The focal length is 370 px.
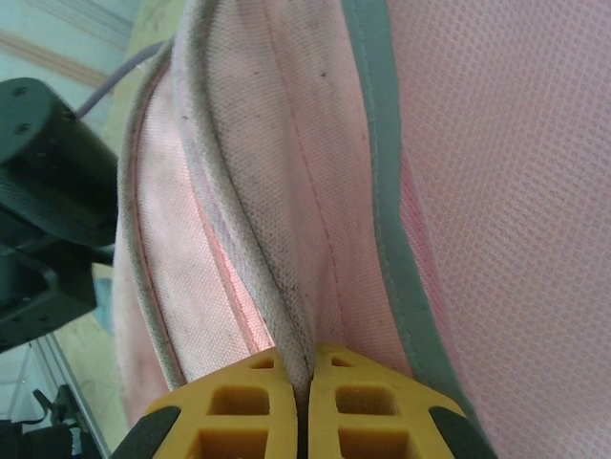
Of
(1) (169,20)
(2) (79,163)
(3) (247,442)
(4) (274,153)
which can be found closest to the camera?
(3) (247,442)

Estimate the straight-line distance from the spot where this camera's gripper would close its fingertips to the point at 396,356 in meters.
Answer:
0.025

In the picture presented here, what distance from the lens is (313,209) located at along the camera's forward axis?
9.6 centimetres

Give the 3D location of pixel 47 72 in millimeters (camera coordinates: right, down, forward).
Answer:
(-415, -249, 589)

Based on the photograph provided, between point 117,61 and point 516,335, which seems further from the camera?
point 117,61

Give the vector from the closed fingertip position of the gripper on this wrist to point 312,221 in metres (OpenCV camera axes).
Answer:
(0.000, -0.037, 0.001)

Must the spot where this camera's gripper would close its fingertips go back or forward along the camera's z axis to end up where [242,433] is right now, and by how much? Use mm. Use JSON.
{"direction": "back", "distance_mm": 34}

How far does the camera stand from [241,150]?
82mm

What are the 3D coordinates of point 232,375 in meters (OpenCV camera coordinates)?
(-0.015, 0.030, 0.075)

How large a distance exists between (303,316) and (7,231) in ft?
0.440

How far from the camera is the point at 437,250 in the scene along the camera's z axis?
10.9cm

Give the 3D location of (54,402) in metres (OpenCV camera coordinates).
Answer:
(-0.417, 0.286, 0.609)

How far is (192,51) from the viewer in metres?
0.083

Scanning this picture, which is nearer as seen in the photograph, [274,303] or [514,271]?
[274,303]

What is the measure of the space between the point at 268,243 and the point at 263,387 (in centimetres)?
2.9

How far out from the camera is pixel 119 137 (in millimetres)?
611

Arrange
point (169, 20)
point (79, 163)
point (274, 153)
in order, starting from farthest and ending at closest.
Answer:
point (169, 20) > point (79, 163) > point (274, 153)

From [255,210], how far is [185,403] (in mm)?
39

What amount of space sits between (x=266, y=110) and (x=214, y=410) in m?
0.064

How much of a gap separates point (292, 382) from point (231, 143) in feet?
0.168

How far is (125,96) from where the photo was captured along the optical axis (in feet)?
2.033

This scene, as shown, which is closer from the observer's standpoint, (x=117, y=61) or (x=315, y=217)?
(x=315, y=217)

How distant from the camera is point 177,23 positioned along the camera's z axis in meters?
0.526

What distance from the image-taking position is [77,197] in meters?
0.155

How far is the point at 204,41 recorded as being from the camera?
8.4cm

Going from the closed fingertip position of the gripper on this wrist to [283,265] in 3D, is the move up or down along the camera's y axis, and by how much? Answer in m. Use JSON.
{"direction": "up", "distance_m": 0.028}

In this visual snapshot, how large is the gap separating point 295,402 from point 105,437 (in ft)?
1.932
